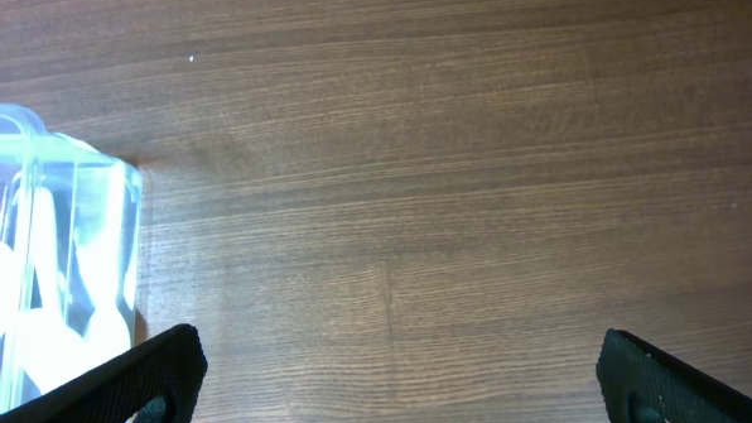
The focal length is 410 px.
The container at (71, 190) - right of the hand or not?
no
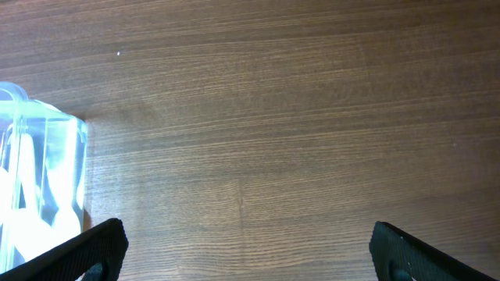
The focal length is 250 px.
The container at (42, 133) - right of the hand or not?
no
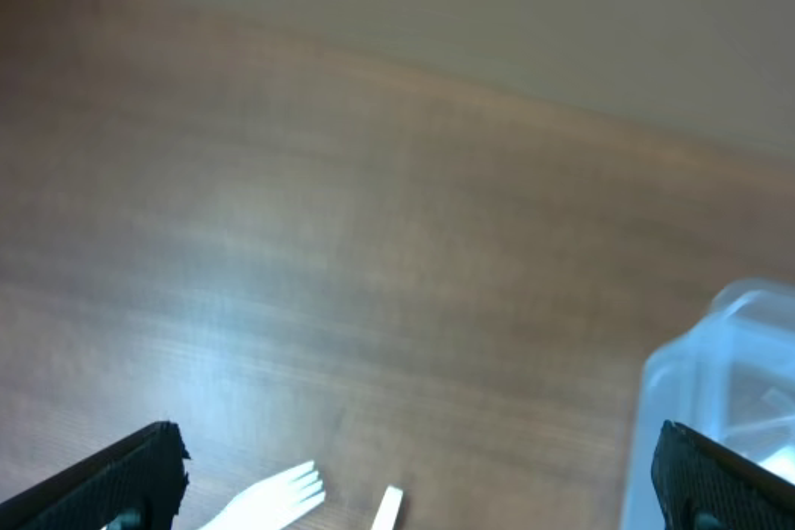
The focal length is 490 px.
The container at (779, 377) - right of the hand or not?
yes
